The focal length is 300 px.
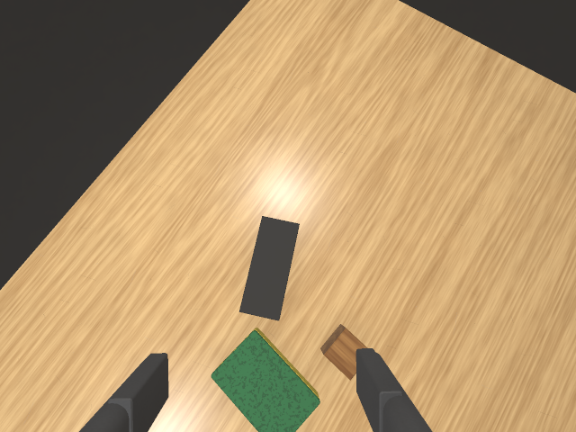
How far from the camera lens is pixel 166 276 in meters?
0.419

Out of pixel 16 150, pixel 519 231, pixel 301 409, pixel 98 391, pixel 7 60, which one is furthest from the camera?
pixel 7 60

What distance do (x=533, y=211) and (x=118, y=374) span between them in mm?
617

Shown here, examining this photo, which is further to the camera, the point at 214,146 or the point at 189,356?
the point at 214,146

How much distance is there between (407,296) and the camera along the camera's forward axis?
413 mm

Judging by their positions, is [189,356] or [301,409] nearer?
[301,409]

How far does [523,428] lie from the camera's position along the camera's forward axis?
0.378m

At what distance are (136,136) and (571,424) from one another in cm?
71.0

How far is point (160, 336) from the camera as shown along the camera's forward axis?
0.402 m

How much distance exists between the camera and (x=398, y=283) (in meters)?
0.417

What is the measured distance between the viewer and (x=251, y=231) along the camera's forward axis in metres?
0.433

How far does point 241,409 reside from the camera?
355 mm

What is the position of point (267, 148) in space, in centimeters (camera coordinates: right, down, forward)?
(-3.1, -10.4, 46.2)

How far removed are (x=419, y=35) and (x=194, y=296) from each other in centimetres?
54.8

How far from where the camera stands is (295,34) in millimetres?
507

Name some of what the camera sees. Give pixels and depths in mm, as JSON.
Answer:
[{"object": "cube", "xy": [343, 350], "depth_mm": 359}, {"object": "box", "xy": [269, 268], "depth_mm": 384}, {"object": "sponge", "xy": [265, 385], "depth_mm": 361}]

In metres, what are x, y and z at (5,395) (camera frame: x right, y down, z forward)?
(-0.361, 0.230, 0.386)

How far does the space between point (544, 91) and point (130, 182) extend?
663 mm
